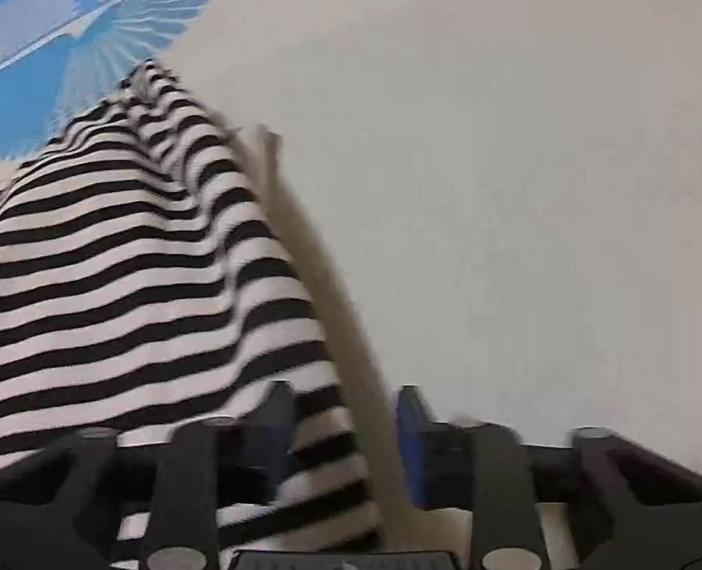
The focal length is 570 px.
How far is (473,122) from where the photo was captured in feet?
0.870

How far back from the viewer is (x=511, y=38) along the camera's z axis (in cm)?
28.2

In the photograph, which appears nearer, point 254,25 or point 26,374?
point 26,374

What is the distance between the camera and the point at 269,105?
30.7cm

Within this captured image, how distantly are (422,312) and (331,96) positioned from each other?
136 mm

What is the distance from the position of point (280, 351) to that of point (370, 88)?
18.5 cm

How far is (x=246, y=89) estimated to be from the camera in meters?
0.318

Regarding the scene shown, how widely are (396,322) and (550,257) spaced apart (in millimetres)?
70

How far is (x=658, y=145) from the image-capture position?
0.233 metres

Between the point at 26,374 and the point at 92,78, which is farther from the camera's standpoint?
the point at 92,78

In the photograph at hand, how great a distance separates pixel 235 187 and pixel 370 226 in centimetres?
7.9

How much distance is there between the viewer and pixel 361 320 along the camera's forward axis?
0.781ft

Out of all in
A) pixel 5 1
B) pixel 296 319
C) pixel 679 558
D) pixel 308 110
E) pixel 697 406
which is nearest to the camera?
pixel 679 558

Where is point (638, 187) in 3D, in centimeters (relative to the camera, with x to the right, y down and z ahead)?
(12.8, -4.3, 22.8)

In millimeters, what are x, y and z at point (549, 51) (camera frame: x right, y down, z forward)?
(106, -123, 272)

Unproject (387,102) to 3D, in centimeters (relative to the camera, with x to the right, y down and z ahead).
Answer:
(1.9, -9.5, 28.5)

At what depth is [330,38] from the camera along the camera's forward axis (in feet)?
1.045

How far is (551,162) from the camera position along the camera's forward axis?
0.244 metres

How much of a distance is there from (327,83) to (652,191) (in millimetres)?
181

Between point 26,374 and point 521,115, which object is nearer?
point 26,374

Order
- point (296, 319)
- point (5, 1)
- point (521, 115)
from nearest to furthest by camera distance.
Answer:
1. point (296, 319)
2. point (521, 115)
3. point (5, 1)

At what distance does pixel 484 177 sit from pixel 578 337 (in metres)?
0.085

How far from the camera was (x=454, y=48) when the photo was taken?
0.289m
